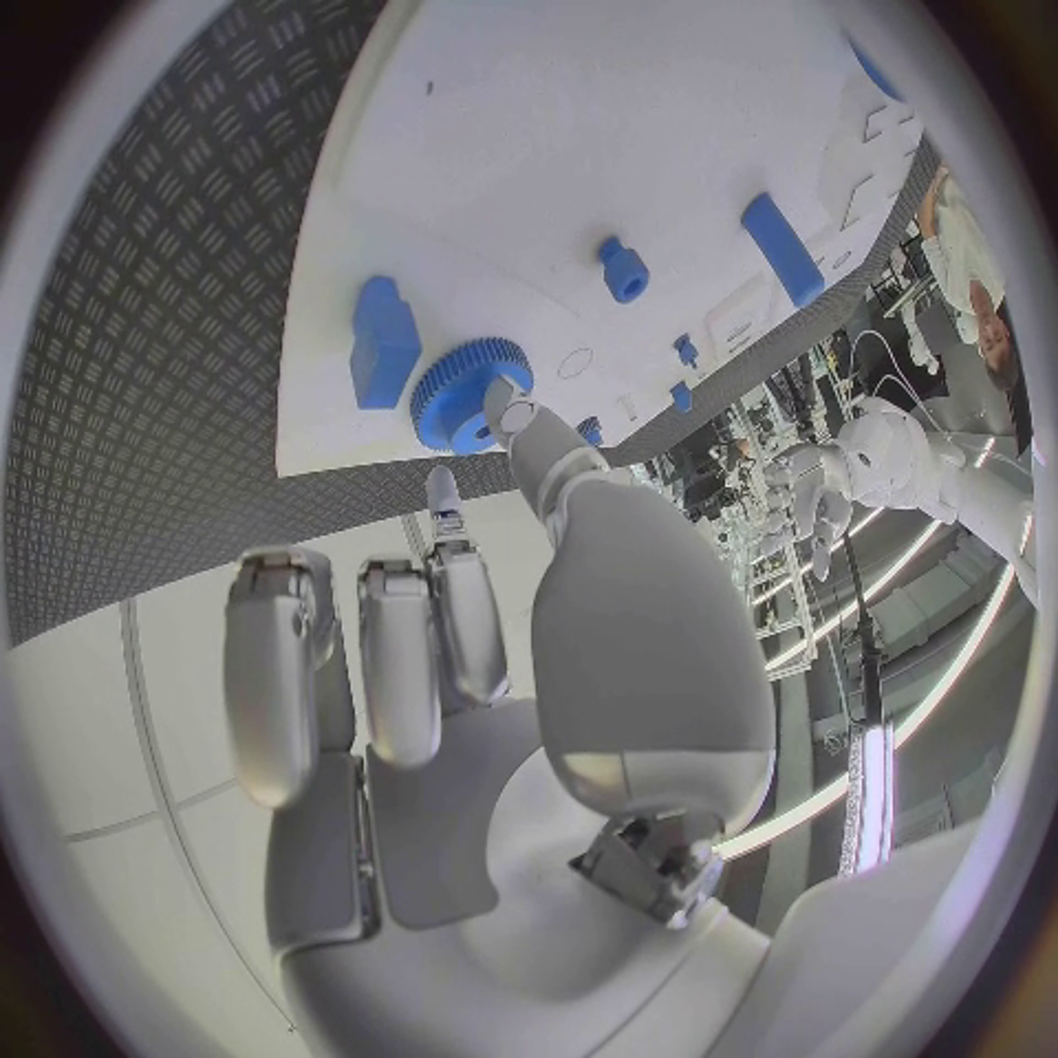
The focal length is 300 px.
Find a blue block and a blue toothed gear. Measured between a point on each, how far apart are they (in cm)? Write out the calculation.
Blue block: pixel (386, 347), depth ~ 6.4 cm
Blue toothed gear: pixel (450, 397), depth ~ 12.1 cm
Offset across the image ~ 1.0 cm
Depth offset = 12.1 - 6.4 = 5.7 cm
Distance = sqrt(offset across the image**2 + depth offset**2) = sqrt(1.0**2 + 5.7**2) = 5.8 cm
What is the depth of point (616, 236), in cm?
7.9
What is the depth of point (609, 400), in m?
0.24
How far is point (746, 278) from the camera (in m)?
0.14
